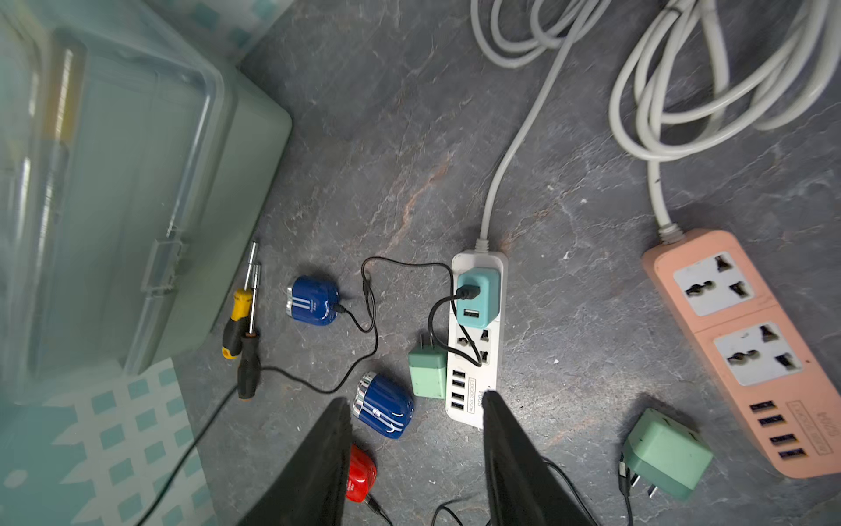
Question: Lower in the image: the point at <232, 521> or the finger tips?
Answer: In the image, the point at <232, 521> appears lower than the finger tips.

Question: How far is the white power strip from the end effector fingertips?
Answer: Something like 8.3 inches.

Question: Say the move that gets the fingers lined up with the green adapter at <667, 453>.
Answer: The move is 7.7 inches to the right and 5.6 inches down.

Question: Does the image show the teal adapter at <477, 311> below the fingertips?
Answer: No.

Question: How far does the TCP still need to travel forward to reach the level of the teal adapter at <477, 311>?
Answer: Around 5.0 inches forward.

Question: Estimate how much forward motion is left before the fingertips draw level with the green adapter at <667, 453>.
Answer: 3.1 inches or so.

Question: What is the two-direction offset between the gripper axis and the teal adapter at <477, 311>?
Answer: The in-plane displacement from the gripper axis to the teal adapter at <477, 311> amounts to 1.9 inches to the right and 2.1 inches down.

